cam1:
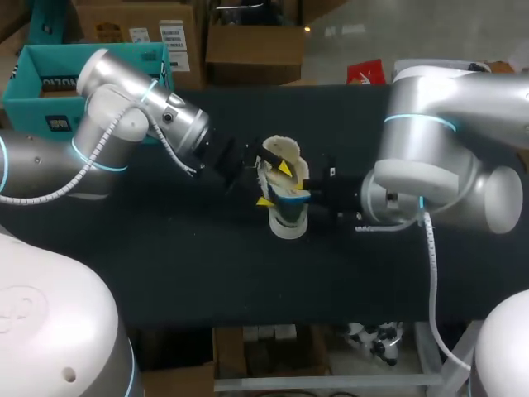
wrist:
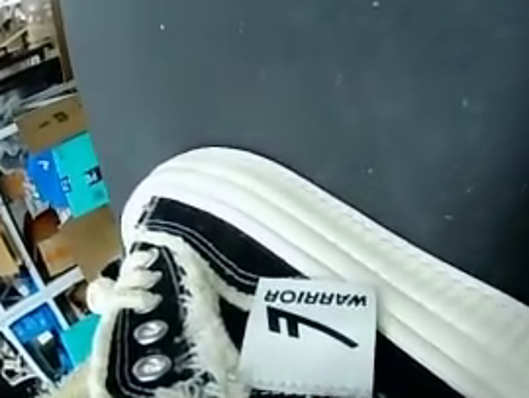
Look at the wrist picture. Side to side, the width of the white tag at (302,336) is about 1.4 in.
